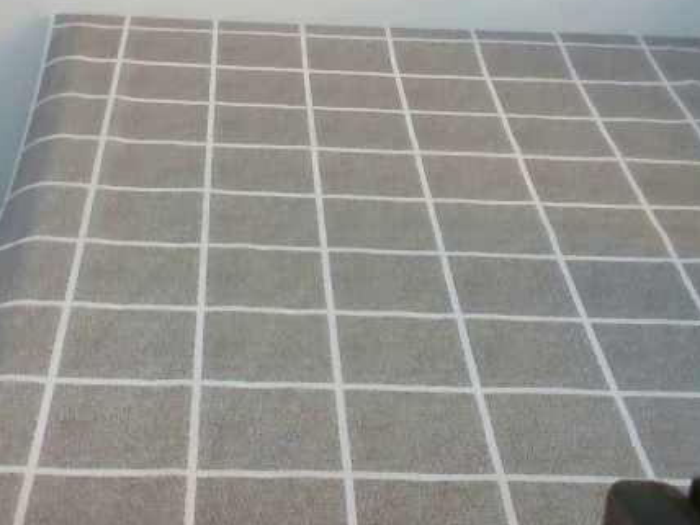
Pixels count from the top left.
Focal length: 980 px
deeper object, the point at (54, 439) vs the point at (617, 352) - The point at (617, 352).
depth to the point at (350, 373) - 0.364 m.
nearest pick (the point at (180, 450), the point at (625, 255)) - The point at (180, 450).
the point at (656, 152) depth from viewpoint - 0.509 m.
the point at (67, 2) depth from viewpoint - 0.573 m.
